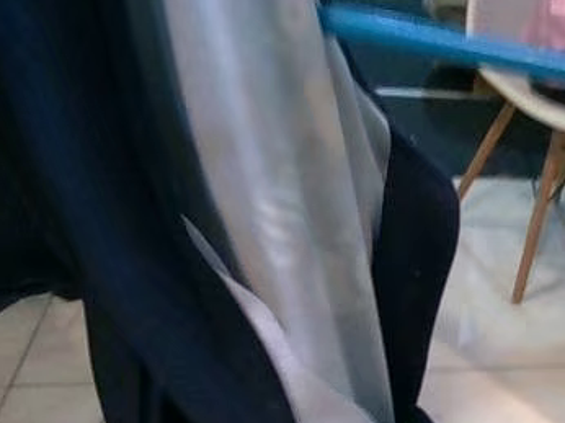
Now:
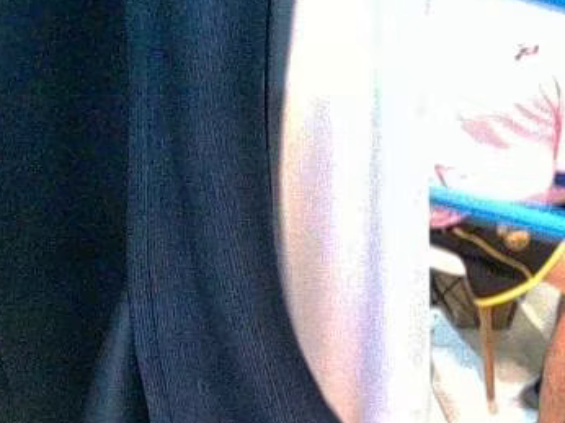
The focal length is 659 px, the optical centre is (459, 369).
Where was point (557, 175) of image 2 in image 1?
out of view
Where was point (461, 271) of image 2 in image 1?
out of view
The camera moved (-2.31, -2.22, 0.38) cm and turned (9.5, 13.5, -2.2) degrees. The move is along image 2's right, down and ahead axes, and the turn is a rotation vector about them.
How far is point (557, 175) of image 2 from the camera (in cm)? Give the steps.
Match in image 1: out of view, so can't triangulate
Depth ≈ 106.1 cm
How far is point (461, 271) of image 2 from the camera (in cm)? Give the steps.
Match in image 1: out of view, so can't triangulate
Depth ≈ 107.0 cm
